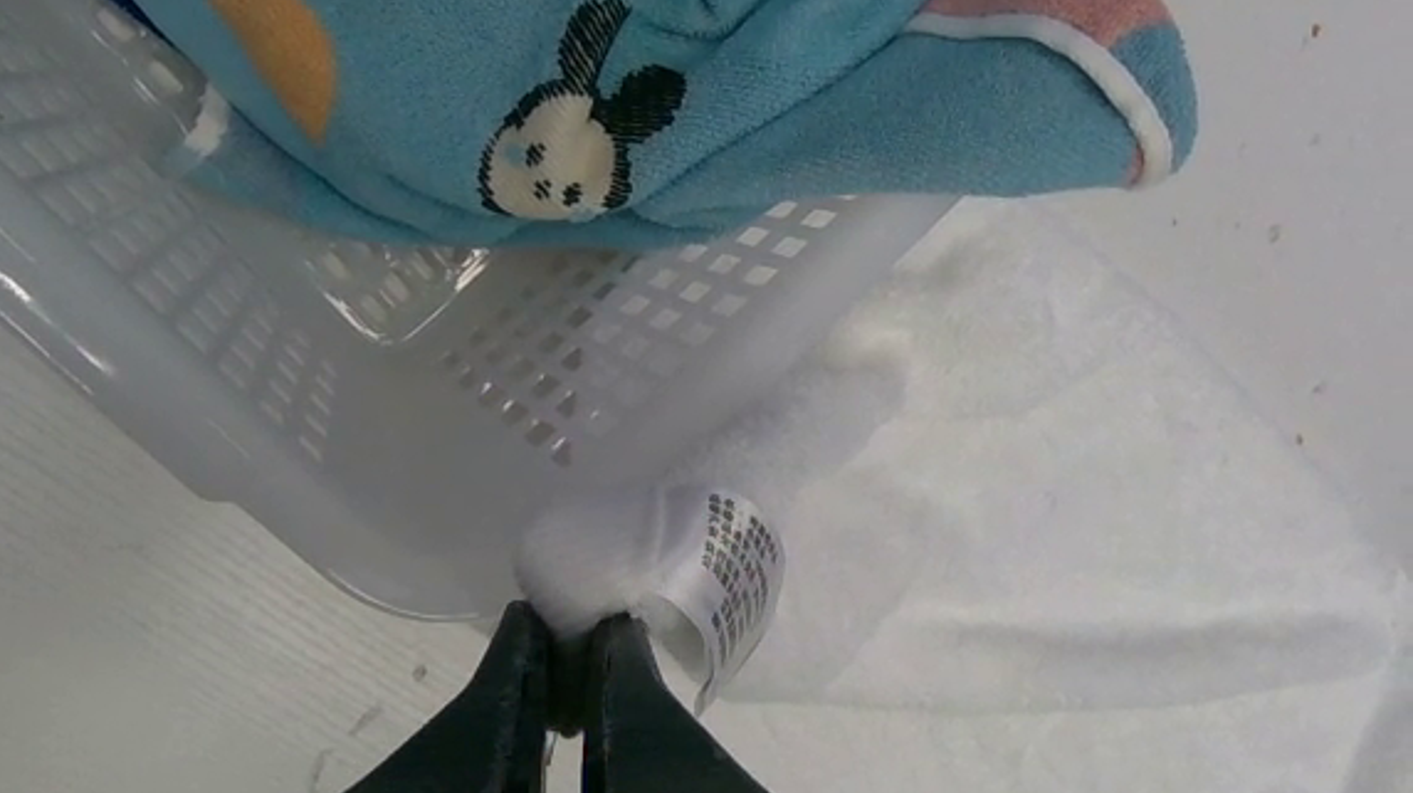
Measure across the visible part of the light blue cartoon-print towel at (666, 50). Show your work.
Actual size: about 23.0 cm
Edges: (184, 50), (1182, 50)
Size in the image = 1182 - 184 = 998 px
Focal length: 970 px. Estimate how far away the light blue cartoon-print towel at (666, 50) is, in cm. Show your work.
Distance = focal length * actual size / size in the image = 970 * 23.0 / 998 = 22.4 cm
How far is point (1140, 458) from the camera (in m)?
0.43
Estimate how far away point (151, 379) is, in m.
0.17
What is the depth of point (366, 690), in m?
0.30
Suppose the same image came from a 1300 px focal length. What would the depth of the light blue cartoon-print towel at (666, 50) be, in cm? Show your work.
Distance = focal length * actual size / size in the image = 1300 * 23.0 / 998 = 30.0 cm
